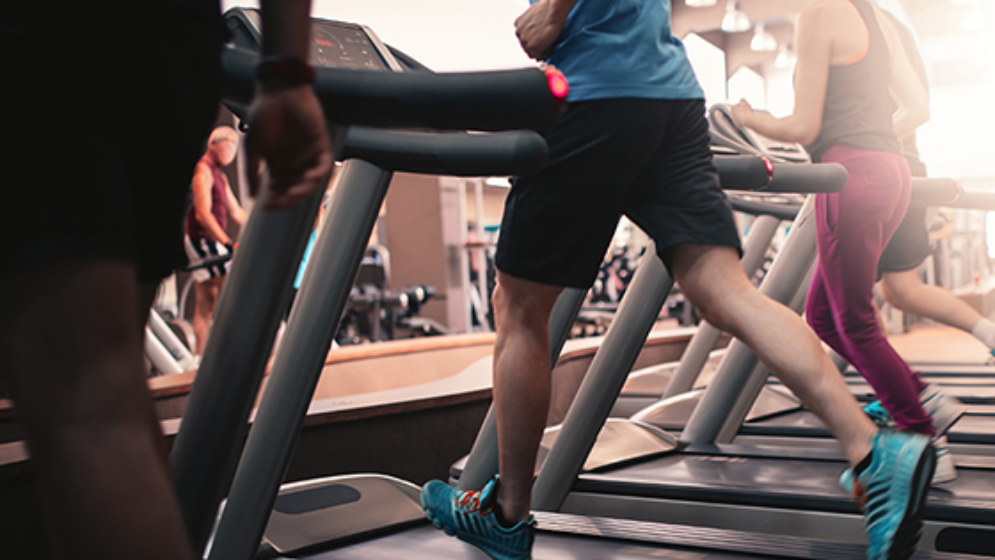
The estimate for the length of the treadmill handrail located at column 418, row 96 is 0.48 meters.
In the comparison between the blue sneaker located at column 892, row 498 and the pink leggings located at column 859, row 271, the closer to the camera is the blue sneaker.
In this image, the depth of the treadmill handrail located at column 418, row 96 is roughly 2.07 meters.
